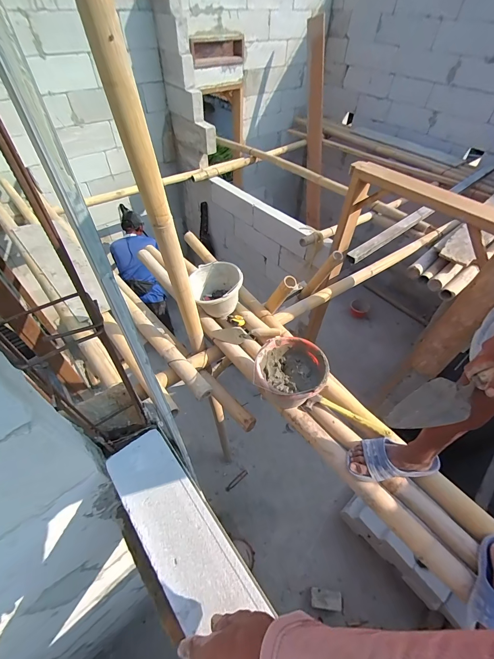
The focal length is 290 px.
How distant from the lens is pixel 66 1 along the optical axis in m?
1.626

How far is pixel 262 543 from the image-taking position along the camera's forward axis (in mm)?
2001

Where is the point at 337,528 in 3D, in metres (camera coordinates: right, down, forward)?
(0.679, 1.483, 2.142)

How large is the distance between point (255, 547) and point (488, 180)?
313.4 cm

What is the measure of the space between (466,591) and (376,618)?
1.596 meters

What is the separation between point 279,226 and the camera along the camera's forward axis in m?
2.020

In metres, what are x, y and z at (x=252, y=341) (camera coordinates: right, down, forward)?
(0.024, 0.051, 1.187)

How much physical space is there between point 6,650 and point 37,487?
686mm

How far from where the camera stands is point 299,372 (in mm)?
991

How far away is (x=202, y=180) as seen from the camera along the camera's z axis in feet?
7.576

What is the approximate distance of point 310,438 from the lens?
0.945 metres

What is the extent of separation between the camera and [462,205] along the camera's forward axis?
66.72 inches

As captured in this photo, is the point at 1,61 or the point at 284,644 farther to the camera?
the point at 284,644

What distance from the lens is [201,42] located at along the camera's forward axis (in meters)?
1.976

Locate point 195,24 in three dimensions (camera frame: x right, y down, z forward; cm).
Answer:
(-33.6, -197.6, 185.8)

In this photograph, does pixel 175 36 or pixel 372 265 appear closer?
pixel 372 265

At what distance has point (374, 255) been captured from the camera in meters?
1.783

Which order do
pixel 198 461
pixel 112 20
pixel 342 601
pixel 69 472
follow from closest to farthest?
pixel 69 472 → pixel 112 20 → pixel 342 601 → pixel 198 461

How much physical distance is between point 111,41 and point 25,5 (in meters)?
1.992

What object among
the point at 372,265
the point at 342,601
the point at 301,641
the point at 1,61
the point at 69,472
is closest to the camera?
the point at 1,61

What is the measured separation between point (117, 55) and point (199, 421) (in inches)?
91.08

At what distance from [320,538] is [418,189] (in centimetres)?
240.1

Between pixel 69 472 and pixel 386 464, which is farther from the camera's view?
pixel 386 464
